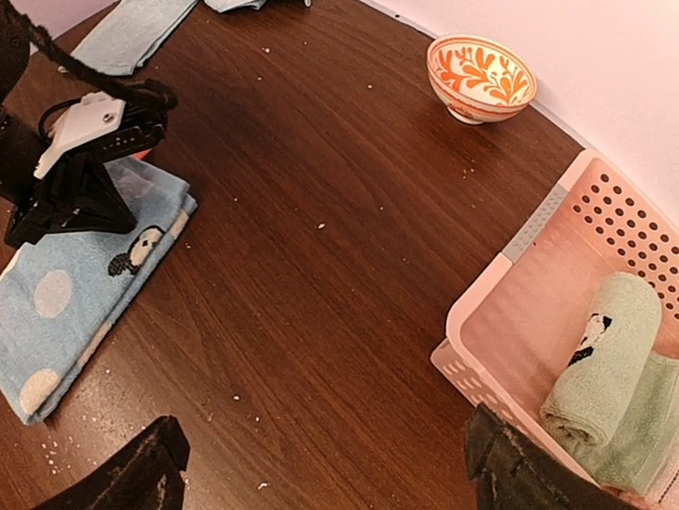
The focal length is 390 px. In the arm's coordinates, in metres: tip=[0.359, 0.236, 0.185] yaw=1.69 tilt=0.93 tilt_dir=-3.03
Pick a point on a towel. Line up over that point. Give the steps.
Towel: pixel (64, 289)
Going straight down, the gripper lands at: (326, 436)
Gap right in the picture ≈ -0.223 m
Gap up in the picture ≈ 0.102 m
Picture right, in the arm's axes = (cos(yaw), sin(yaw)) = (cos(1.69), sin(1.69)) = (-0.119, 0.993)
Picture up, in the arm's axes = (-sin(yaw), cos(yaw)) = (-0.993, -0.119)
Move = gap right · picture right + gap up · picture up = -0.223 · (-0.119, 0.993) + 0.102 · (-0.993, -0.119) = (-0.075, -0.234) m
Target = tip + move = (0.359, 0.236) + (-0.075, -0.234) = (0.284, 0.002) m
Distance to move = √((-0.075)² + (-0.234)²) = 0.246 m
Lined up before the move (within 0.02 m)? 0.246 ≥ 0.02, so no
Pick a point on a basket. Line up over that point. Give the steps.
Basket: pixel (516, 325)
Going straight down, the gripper lands at: (326, 436)
Gap right in the picture ≈ 0.151 m
Gap up in the picture ≈ 0.073 m
Picture right, in the arm's axes = (cos(yaw), sin(yaw)) = (cos(1.69), sin(1.69)) = (-0.119, 0.993)
Picture up, in the arm's axes = (-sin(yaw), cos(yaw)) = (-0.993, -0.119)
Move = gap right · picture right + gap up · picture up = 0.151 · (-0.119, 0.993) + 0.073 · (-0.993, -0.119) = (-0.090, 0.141) m
Target = tip + move = (0.359, 0.236) + (-0.090, 0.141) = (0.269, 0.377) m
Distance to move = √((-0.090)² + 0.141²) = 0.167 m
Lined up before the move (within 0.02 m)? 0.167 ≥ 0.02, so no
